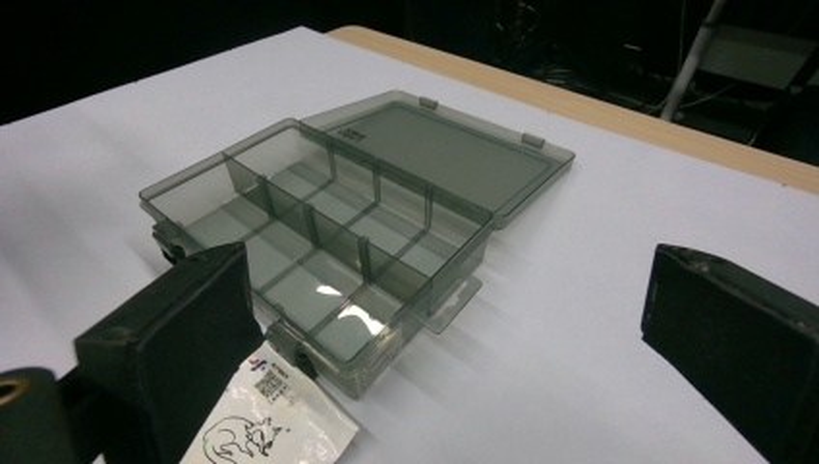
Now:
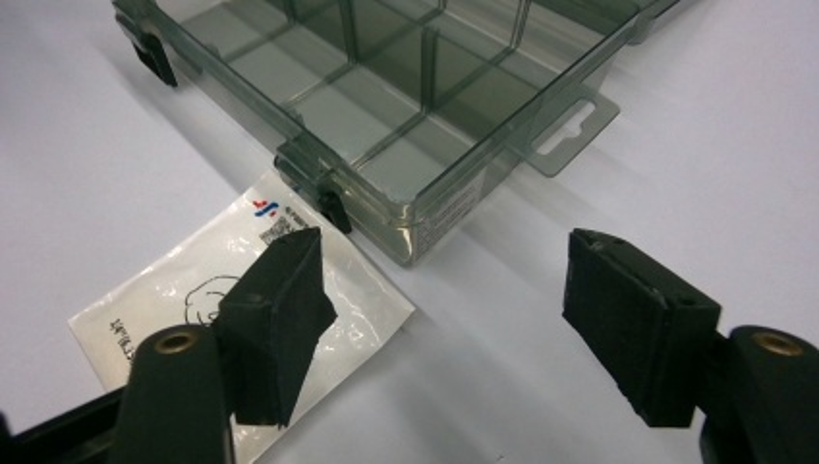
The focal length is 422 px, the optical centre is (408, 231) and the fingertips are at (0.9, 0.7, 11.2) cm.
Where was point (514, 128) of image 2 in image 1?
[416, 303]
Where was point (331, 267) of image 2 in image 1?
[304, 404]
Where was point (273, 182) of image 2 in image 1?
[262, 345]
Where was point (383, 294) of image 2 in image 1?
[339, 420]
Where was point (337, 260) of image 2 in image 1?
[308, 398]
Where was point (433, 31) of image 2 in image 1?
[364, 240]
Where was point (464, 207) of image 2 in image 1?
[392, 353]
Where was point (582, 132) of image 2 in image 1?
[458, 301]
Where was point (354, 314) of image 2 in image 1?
[320, 436]
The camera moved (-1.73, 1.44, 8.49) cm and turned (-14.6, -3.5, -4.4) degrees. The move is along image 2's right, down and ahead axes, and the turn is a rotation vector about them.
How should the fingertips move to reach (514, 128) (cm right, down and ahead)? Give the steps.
Match in image 1: (416, 303)
Lens distortion: small
With the camera's turn undone = (416, 303) rotated by (14.6, 3.5, 4.4) degrees = (440, 196)
Parallax in x = 440 - 514 = -74 px
Pixels from centre = 440 - 408 = 32 px
Depth = (focal length · move right - pixels from centre · move ahead) / parallax = (422 · (-1.73) - 32 · 8.49) / (-74) = (-730.06 - 271.68) / (-74) = -1001.74 / (-74) = 13.5 cm
Right of the camera = (x - centre x) · depth / focal length = (514 - 408) · 13.5 / 422 = 3.4 cm
Down from the camera = (y - centre y) · depth / focal length = (128 - 231) · 13.5 / 422 = -3.3 cm
From the fingertips = (right, down, depth) - fingertips = (3.4, -3.3, 13.5) - (0.9, 0.7, 11.2) = (2.5, -4.0, 2.3) cm
Is that point where the fingertips would close? no
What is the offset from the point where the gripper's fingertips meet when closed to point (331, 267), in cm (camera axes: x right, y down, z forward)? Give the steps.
Match in image 1: (304, 404)
Lens distortion: small
With the camera's turn undone = (304, 404) rotated by (14.6, 3.5, 4.4) degrees = (329, 280)
Parallax in y = 280 - 267 = 13 px
Pixels from centre = 280 - 231 = 49 px
Depth = (focal length · move down - pixels from centre · move ahead) / parallax = (422 · 1.44 - 49 · 8.49) / 13 = (607.68 - 416.01) / 13 = 191.67 / 13 = 14.7 cm
Right of the camera = (x - centre x) · depth / focal length = (331 - 408) · 14.7 / 422 = -2.7 cm
Down from the camera = (y - centre y) · depth / focal length = (267 - 231) · 14.7 / 422 = 1.3 cm
From the fingertips = (right, down, depth) - fingertips = (-2.7, 1.3, 14.7) - (0.9, 0.7, 11.2) = (-3.6, 0.6, 3.5) cm
Is that point where the fingertips would close? no
